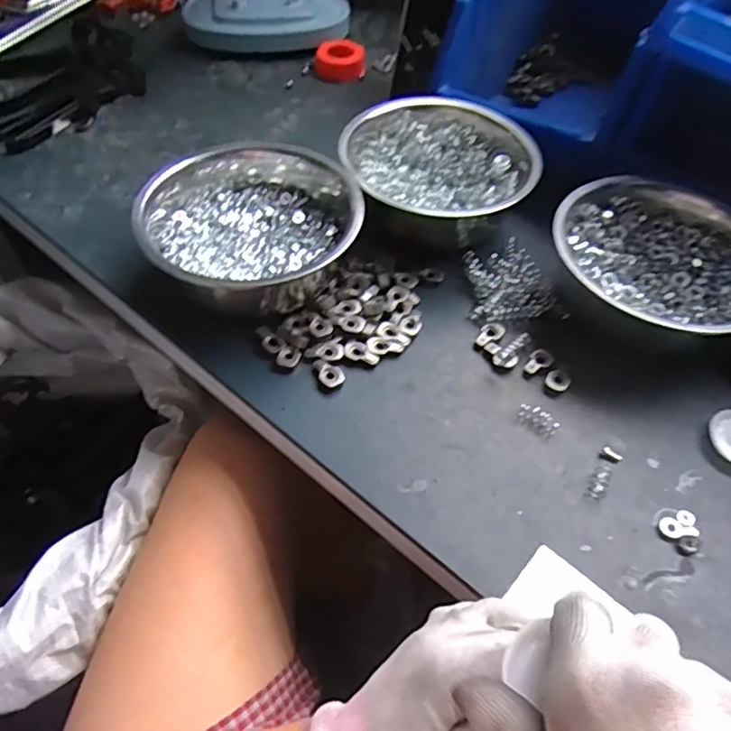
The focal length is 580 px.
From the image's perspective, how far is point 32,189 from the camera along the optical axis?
1.850ft

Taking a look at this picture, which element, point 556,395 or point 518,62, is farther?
point 518,62

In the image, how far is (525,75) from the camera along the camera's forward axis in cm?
71.1

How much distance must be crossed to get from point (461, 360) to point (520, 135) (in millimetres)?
218

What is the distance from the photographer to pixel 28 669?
1.415ft

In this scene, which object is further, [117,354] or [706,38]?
[117,354]

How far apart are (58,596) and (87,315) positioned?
287 mm

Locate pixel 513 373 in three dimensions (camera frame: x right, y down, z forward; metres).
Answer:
(0.121, 0.006, 0.479)

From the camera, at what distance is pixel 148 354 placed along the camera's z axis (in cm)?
60.1

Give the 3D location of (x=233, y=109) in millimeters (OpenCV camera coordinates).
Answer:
(-152, -294, 670)

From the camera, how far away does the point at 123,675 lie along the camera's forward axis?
1.403 feet

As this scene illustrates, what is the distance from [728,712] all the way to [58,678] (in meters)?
0.47

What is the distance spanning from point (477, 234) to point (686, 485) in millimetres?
274

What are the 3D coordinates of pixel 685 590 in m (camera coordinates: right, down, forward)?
(0.207, 0.146, 0.377)

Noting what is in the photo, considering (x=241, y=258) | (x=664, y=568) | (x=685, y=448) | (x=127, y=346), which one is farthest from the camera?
(x=127, y=346)

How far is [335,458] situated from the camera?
430mm

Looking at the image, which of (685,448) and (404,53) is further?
(404,53)

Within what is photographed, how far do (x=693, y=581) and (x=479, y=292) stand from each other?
0.27 m

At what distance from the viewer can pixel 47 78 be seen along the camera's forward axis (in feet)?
2.09

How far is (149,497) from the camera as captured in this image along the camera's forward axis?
1.676 ft

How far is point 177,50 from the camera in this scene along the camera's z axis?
709 millimetres

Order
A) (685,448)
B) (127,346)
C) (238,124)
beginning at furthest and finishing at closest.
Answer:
(238,124) > (127,346) > (685,448)

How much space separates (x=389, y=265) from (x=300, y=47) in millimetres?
383
